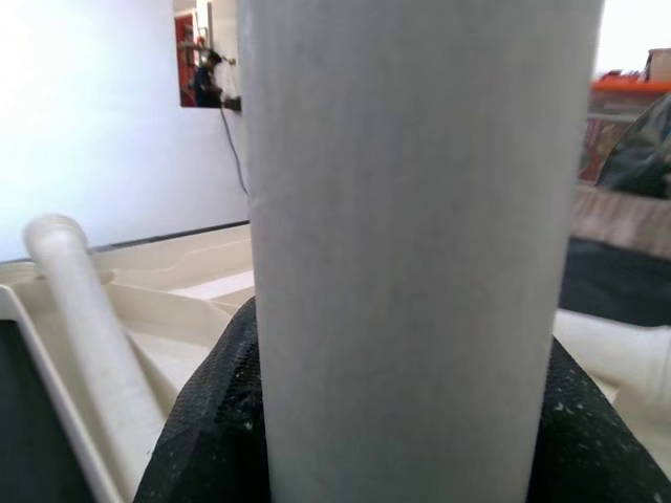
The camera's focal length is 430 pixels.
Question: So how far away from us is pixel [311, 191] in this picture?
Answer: Looks like 2.1 in.

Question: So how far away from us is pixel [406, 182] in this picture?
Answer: Looks like 2.0 in.

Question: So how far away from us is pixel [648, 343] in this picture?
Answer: Looks like 10.0 in.

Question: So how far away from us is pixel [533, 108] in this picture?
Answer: Looks like 1.9 in.

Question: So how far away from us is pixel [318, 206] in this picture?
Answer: Looks like 2.1 in.

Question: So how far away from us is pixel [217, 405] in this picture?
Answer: Looks like 2.4 in.

